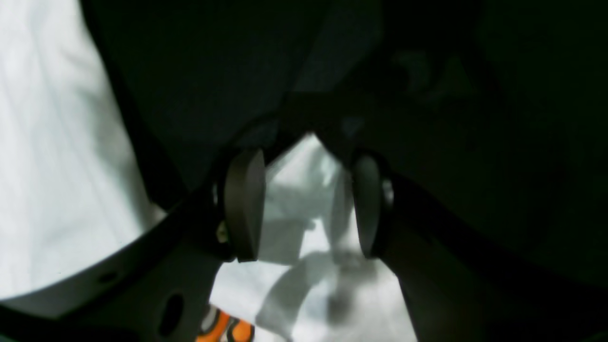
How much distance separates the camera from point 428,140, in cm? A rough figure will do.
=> Roughly 14 cm from the viewpoint.
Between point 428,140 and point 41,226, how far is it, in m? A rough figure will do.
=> roughly 0.25 m
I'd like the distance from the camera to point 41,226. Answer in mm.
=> Point 41,226 sits about 168 mm away.
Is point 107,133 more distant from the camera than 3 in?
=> yes
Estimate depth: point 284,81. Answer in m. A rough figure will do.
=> 0.14 m.
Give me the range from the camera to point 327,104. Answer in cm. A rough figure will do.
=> Roughly 14 cm from the viewpoint.
